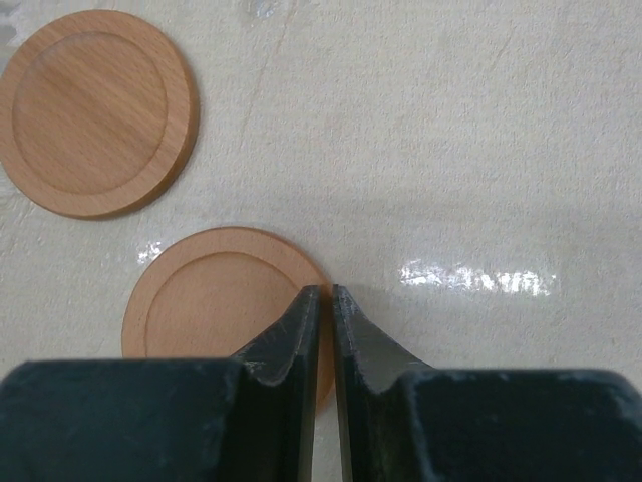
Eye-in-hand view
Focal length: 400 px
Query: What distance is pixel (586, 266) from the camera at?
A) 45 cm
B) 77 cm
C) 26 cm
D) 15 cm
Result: D) 15 cm
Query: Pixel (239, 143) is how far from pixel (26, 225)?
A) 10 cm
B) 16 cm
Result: A) 10 cm
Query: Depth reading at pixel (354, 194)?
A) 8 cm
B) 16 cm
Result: B) 16 cm
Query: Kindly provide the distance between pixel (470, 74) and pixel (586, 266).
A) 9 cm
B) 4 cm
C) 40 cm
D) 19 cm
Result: A) 9 cm
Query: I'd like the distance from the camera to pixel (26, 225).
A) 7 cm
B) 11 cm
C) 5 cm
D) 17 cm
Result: D) 17 cm
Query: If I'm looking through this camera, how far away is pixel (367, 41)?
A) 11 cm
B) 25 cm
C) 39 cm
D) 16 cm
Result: D) 16 cm
